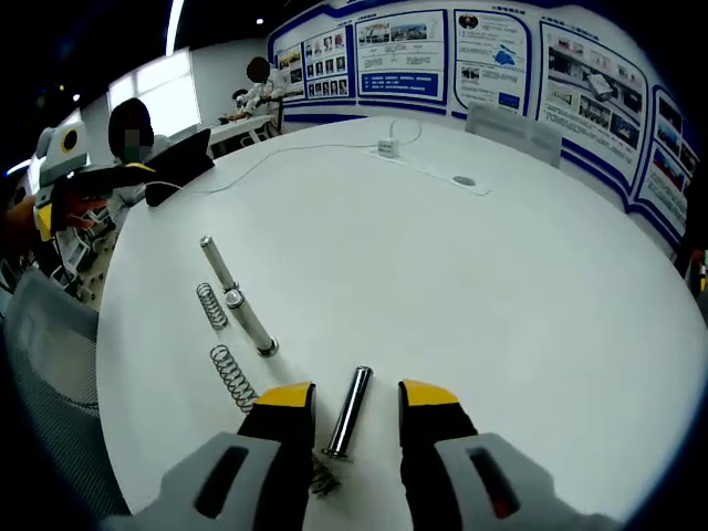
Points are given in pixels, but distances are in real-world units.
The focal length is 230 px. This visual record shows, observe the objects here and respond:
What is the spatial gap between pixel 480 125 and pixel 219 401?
108.3 cm

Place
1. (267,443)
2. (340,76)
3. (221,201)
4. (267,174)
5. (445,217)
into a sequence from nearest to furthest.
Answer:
(267,443) → (445,217) → (221,201) → (267,174) → (340,76)

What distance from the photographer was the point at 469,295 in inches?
7.08

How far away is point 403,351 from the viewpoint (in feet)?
0.491

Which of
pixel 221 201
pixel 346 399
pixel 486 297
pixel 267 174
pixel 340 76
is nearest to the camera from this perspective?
pixel 346 399

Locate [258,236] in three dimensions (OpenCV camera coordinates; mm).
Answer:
(-116, -44, 253)

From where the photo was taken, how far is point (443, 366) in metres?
0.139

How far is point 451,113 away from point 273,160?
1.968 m

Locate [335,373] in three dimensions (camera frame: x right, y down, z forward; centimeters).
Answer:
(-1.4, 6.4, 14.0)

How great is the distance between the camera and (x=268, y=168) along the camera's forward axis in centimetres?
43.2

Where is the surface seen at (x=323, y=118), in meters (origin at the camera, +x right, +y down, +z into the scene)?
(-0.511, -2.317, 2.900)

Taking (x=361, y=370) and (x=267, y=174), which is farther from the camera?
(x=267, y=174)

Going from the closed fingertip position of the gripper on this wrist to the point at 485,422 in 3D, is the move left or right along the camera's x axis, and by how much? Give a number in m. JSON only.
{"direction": "right", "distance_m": 0.075}

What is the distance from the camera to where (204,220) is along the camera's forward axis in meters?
0.297

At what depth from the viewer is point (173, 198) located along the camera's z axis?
40.4cm

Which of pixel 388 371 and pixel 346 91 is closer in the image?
pixel 388 371

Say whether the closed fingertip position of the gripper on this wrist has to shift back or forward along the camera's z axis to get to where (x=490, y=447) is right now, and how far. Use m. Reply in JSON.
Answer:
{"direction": "back", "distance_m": 0.077}

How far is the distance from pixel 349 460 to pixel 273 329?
0.108m

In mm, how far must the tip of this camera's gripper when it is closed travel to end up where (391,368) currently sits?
24

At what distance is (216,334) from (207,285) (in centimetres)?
5.3

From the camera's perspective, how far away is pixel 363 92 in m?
2.130

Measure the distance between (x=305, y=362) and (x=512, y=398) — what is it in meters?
0.144

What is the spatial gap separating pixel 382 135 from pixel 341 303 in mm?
608

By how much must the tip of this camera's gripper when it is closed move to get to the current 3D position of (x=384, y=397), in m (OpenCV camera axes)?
(0.012, 0.013, 0.002)

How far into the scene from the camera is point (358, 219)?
0.869ft

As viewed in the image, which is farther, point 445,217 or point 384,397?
point 445,217

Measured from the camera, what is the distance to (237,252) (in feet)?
0.763
